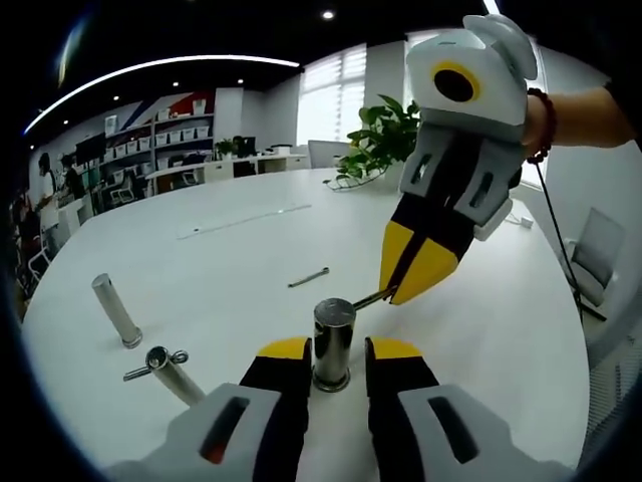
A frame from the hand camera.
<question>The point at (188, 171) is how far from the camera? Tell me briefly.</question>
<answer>The point at (188, 171) lies at roughly 322.1 cm from the camera.</answer>
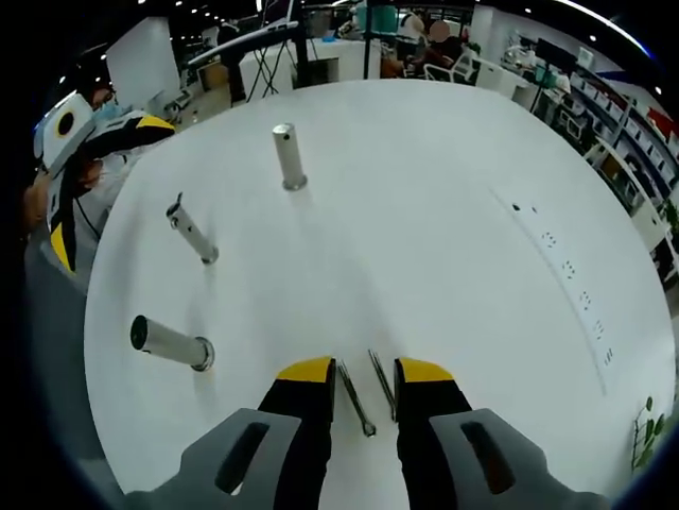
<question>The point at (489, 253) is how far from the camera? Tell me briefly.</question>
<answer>The point at (489, 253) lies at roughly 17.7 cm from the camera.</answer>
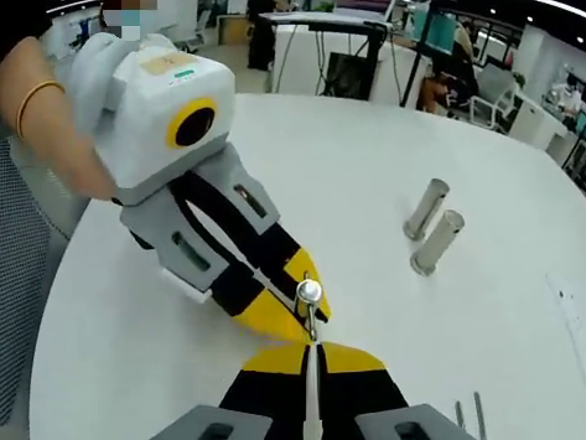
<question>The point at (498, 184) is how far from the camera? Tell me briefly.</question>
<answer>The point at (498, 184) lies at roughly 34.7 cm from the camera.</answer>
